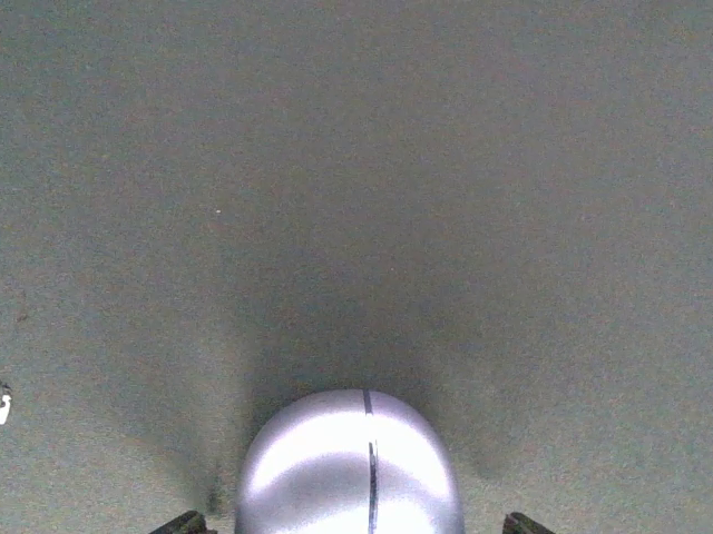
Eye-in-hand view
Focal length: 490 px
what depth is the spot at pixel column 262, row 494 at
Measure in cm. About 8.7 cm from the camera.
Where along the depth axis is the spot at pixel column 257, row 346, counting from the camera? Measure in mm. The depth is 113 mm.
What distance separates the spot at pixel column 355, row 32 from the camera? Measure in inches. It's about 4.5 in away.
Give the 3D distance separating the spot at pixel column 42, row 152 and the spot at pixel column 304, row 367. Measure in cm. Roughly 7.8 cm in a straight line.
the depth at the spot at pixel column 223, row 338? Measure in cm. The depth is 11.3 cm.
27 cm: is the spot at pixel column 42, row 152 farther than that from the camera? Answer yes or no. No.
